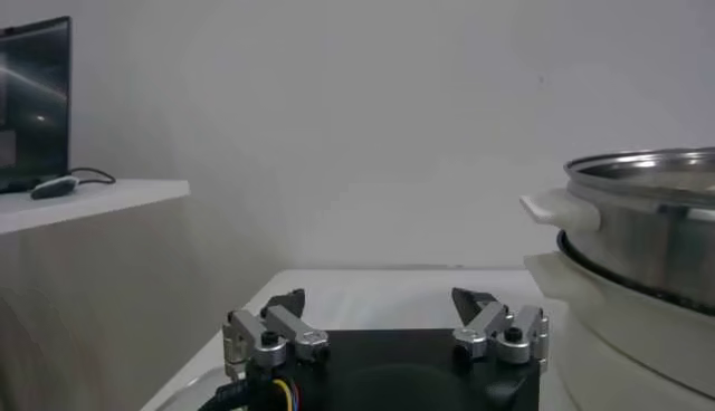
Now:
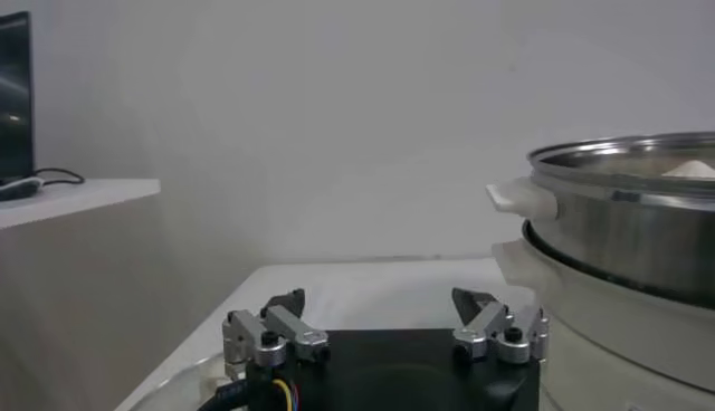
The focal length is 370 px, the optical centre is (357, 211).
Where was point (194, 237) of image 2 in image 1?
[217, 239]
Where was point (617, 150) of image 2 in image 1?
[660, 162]
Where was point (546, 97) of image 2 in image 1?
[577, 106]
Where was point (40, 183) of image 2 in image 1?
[76, 182]
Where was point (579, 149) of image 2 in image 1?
[619, 160]
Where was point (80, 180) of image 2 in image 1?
[112, 180]
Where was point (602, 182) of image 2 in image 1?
[647, 195]
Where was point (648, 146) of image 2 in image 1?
[692, 159]
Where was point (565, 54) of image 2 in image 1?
[598, 62]
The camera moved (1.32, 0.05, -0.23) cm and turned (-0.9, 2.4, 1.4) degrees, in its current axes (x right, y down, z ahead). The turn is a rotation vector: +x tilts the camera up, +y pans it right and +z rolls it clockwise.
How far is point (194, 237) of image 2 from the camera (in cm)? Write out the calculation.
In image 1: (217, 239)
Lens distortion: small
Without the rotation = (217, 239) rotated by (0.9, -2.4, -1.4) degrees = (200, 237)
Disparity in x = 200 - 194 = 6 px, too small to triangulate
Depth by eye ~ 74.5 cm
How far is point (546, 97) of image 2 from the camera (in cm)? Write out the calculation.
In image 1: (577, 106)
Lens distortion: small
Without the rotation = (577, 106) rotated by (0.9, -2.4, -1.4) degrees = (555, 97)
Disparity in x = 555 - 546 = 9 px, too small to triangulate
Depth by eye ~ 59.2 cm
